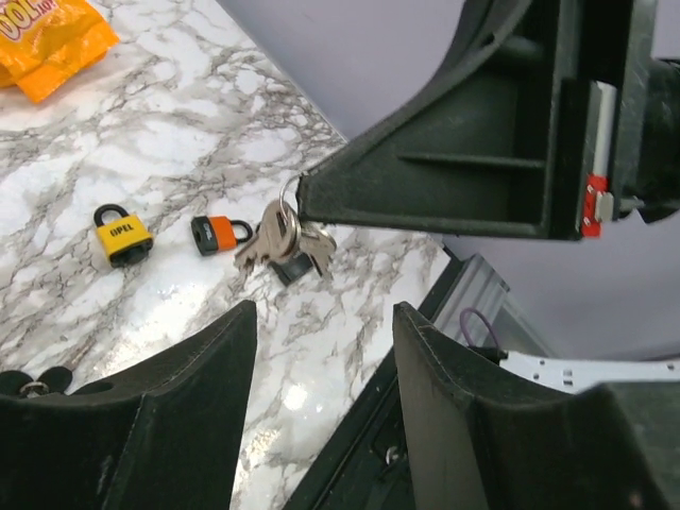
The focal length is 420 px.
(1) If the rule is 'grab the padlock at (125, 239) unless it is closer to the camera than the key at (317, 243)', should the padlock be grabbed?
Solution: yes
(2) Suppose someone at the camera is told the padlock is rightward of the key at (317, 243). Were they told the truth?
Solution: no
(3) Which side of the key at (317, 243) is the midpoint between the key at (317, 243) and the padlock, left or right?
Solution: left
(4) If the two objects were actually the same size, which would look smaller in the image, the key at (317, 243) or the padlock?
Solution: the padlock
